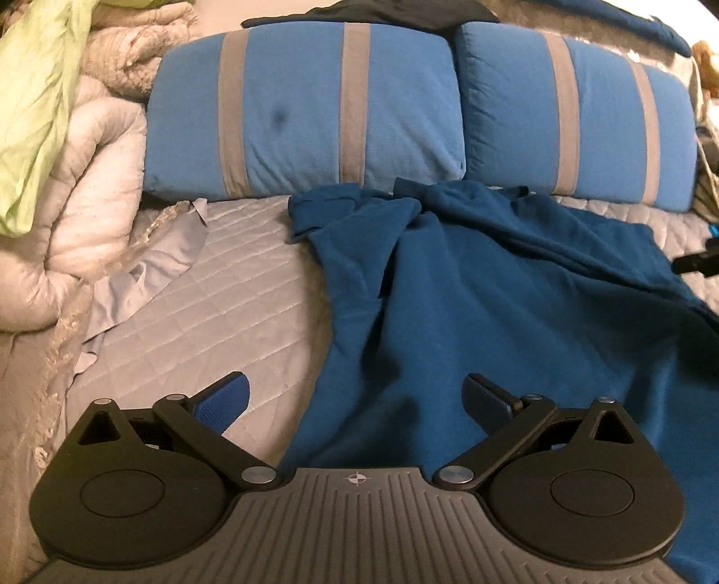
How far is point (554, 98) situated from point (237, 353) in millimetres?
598

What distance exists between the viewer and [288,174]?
0.506 meters

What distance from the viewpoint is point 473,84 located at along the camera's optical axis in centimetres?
44.3

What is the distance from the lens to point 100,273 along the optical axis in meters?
0.362

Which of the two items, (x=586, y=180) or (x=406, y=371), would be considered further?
(x=586, y=180)

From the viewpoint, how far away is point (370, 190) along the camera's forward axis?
476 millimetres

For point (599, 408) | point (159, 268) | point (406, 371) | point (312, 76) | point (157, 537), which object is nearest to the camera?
point (157, 537)

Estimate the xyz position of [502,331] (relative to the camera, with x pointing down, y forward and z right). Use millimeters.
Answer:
(23, 238, 110)

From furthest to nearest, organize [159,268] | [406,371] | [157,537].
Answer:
[159,268] → [406,371] → [157,537]

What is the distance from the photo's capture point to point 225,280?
0.365 meters

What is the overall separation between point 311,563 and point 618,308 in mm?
332

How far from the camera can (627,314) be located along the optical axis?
239 millimetres

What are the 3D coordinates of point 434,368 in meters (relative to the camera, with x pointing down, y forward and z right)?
(0.041, 0.197, 0.047)

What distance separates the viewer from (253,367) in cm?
25.6

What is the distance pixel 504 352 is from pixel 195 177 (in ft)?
1.700

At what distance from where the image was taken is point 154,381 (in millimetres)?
244

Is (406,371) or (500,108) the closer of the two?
(406,371)

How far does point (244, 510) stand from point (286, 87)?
1.787 ft

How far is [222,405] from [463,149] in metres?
0.524

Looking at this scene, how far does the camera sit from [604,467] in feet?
0.168

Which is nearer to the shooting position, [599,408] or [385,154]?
[599,408]

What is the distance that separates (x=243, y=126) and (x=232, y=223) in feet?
0.523

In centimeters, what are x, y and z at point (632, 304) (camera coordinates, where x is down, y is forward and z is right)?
(0.3, 24.2, 26.7)
